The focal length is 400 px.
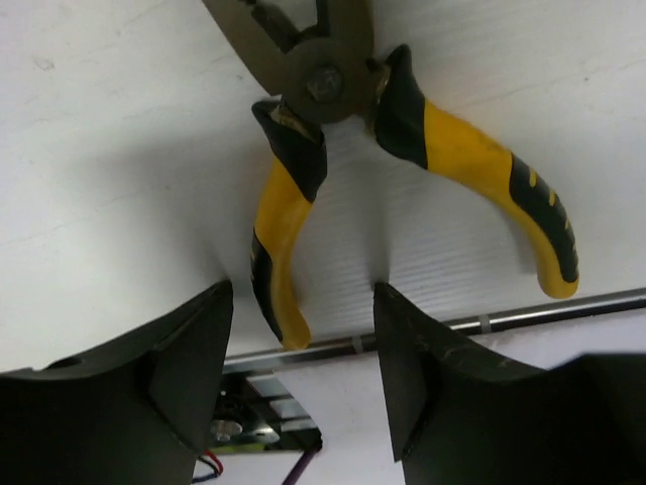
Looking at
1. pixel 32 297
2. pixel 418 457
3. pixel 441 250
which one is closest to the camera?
pixel 418 457

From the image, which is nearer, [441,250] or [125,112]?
[125,112]

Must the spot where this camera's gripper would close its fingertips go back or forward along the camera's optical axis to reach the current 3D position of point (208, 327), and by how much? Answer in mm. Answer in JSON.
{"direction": "back", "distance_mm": 34}

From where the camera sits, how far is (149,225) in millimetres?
127

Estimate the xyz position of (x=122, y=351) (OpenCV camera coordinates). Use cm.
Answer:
(-4.0, 2.2, 8.1)

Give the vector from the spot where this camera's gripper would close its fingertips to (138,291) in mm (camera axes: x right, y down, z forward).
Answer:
(-62, 0, 1)

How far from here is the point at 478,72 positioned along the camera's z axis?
0.092 m

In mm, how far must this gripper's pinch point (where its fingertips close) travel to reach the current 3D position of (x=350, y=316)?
25

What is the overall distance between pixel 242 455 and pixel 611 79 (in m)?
0.294

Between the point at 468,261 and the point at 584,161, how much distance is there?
0.150 feet

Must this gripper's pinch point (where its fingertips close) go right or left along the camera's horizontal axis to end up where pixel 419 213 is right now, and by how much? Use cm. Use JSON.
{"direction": "right", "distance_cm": 3.7}

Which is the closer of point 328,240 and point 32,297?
point 328,240

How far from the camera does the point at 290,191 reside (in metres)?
0.101

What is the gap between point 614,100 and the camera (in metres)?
0.096

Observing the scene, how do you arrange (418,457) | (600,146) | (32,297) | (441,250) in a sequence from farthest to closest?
1. (32,297)
2. (441,250)
3. (600,146)
4. (418,457)

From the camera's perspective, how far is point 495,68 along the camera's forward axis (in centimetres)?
9.1

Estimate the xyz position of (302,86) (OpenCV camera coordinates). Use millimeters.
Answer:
(-3, -34, 84)

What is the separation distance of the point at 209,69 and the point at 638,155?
0.377 ft

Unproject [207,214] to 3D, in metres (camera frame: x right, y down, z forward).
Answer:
(-0.033, -0.010, 0.123)

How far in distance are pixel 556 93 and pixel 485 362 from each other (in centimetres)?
6.8

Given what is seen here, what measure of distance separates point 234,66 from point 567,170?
0.094m

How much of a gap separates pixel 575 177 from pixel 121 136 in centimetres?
12.6

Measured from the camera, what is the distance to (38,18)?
8.5cm

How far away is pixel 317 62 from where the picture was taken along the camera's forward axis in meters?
0.081

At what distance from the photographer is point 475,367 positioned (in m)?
0.070

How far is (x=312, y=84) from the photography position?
3.30 inches
